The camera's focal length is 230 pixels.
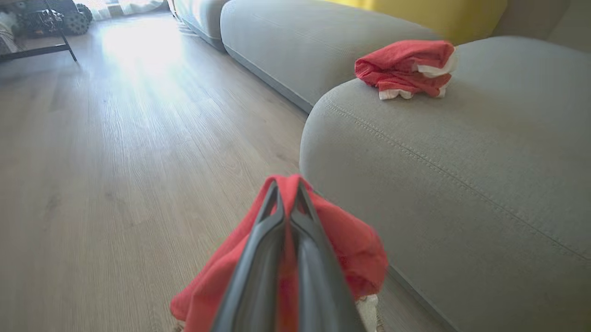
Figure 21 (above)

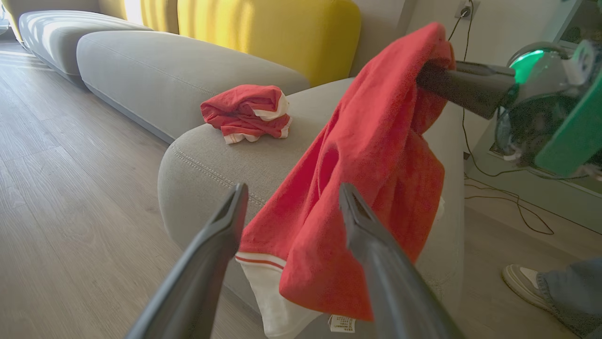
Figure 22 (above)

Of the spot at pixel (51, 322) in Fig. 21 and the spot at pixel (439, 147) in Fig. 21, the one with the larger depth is the spot at pixel (51, 322) in Fig. 21.
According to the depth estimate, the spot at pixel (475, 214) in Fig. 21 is 308 mm from the camera.
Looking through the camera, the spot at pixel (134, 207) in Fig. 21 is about 678 mm away.
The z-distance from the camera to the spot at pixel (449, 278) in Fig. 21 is 355 mm.
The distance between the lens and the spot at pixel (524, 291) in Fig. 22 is 653 mm.
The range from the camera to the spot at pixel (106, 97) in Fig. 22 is 1137 mm.
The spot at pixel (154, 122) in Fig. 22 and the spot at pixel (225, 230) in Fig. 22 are 1000 mm apart.
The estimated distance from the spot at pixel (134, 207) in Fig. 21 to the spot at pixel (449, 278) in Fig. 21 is 799 mm.
